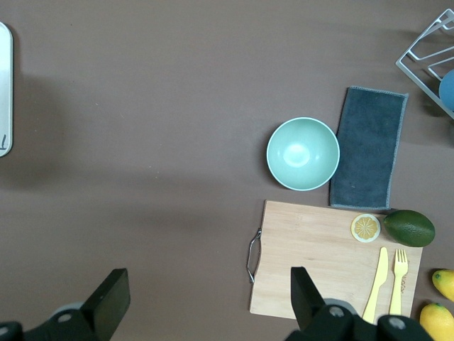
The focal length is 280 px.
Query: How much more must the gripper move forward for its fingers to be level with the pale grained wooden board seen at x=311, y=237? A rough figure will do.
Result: 37 cm.
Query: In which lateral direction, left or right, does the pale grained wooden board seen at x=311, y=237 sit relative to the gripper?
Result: Right.
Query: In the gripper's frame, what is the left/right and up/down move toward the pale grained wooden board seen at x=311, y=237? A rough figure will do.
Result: 18 cm right and 12 cm down.
